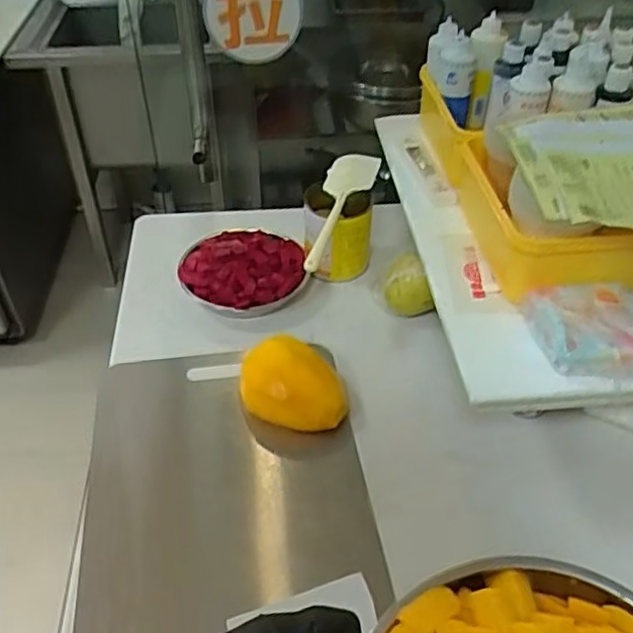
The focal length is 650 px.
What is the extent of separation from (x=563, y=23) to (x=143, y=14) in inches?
66.41

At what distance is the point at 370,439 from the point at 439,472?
87 mm

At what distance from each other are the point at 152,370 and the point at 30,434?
1265mm

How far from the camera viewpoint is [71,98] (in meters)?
2.03

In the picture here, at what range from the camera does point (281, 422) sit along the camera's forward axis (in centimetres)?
75.7

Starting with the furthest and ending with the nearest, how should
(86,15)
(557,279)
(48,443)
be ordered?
(86,15) → (48,443) → (557,279)

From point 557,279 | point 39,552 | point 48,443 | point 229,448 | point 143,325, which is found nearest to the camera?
point 557,279

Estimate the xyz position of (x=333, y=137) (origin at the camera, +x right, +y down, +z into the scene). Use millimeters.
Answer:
(55, -589, 2139)

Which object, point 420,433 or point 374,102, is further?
point 374,102

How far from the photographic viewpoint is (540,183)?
0.64 m

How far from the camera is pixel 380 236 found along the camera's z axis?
1.02 meters

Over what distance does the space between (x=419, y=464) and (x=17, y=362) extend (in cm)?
174.4

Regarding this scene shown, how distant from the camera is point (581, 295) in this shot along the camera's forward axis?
65.3 centimetres

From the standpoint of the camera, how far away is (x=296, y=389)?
748mm

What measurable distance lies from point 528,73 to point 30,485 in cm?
161.8

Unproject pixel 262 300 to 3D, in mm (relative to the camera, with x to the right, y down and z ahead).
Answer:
(-74, -21, 893)

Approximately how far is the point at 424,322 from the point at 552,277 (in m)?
0.25

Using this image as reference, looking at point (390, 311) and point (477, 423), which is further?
point (390, 311)

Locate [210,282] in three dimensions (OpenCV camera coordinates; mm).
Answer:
(-145, -47, 896)

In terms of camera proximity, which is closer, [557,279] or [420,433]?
[557,279]

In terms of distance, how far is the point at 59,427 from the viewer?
76.22 inches

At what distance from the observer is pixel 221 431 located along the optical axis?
29.87 inches

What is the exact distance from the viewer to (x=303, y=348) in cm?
78.5
